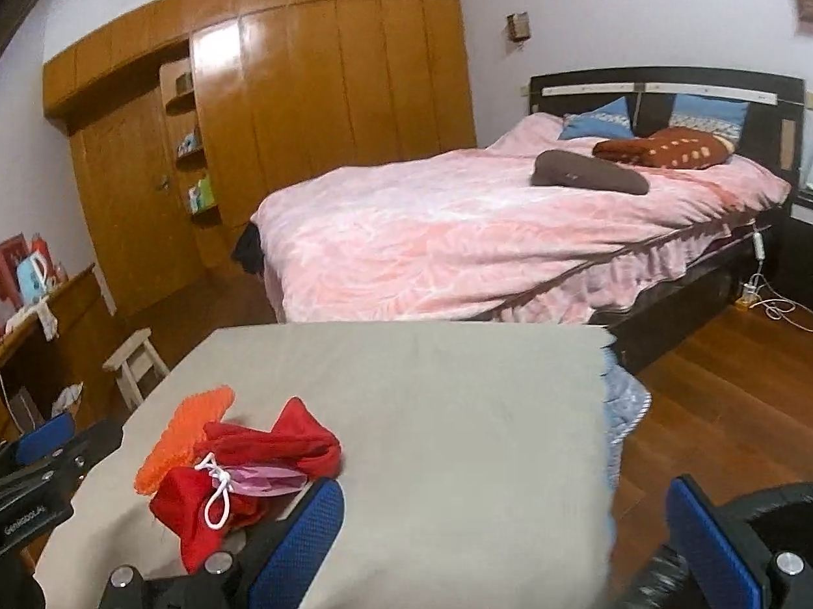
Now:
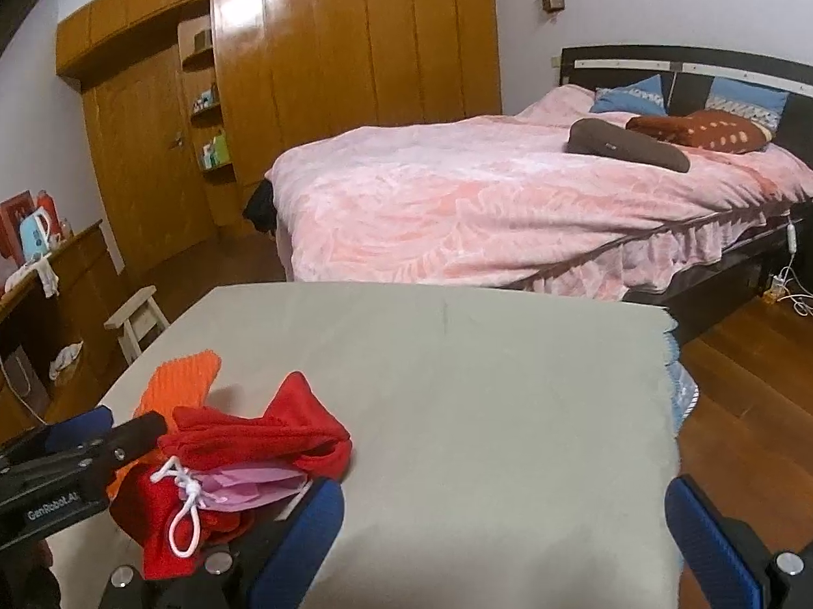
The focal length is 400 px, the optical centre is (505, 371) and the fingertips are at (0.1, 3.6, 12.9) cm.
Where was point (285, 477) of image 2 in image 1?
[290, 475]
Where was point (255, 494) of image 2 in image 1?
[268, 486]
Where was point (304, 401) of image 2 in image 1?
[303, 418]
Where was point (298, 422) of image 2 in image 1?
[300, 432]
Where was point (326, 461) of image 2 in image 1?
[322, 460]
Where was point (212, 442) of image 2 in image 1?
[235, 444]
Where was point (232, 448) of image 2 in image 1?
[249, 450]
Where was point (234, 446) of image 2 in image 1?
[251, 448]
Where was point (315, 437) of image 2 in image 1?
[313, 442]
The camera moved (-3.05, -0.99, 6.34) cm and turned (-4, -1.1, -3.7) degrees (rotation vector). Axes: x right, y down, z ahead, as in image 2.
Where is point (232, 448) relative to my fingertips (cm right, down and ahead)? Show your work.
Match in image 1: (249, 450)
Lens distortion: noticeable, but triangulation still works here
Corrected for the turn = (249, 450) rotated by (4, 1.1, 3.7) degrees = (259, 405)
Disparity in y = 405 - 448 = -43 px
Pixels from centre = 405 - 371 = 34 px
Depth = (focal length × move down - pixels from centre × move ahead) / disparity = (400 × (-0.99) - 34 × 6.34) / (-43) = (-396 - 215.56) / (-43) = -611.56 / (-43) = 14.2 cm
Right of the camera ≈ -11.9 cm
Down from the camera ≈ 3.4 cm
From the fingertips = (right, down, depth) - fingertips = (-11.9, 3.4, 14.2) - (0.1, 3.6, 12.9) = (-12.0, -0.2, 1.3) cm
Between the fingers? no
